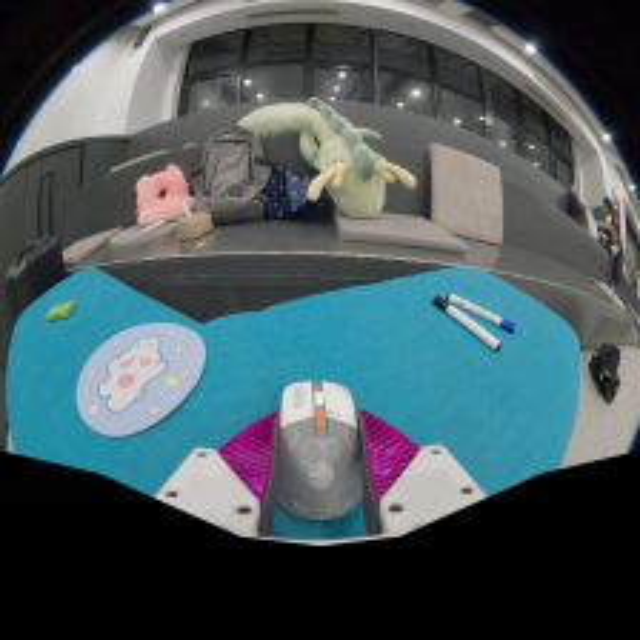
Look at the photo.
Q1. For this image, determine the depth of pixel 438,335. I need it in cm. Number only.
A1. 33.1

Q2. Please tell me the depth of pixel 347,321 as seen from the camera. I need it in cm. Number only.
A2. 35.1

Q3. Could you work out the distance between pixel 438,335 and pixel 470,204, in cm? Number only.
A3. 105.4

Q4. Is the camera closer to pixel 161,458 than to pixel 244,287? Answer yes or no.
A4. yes

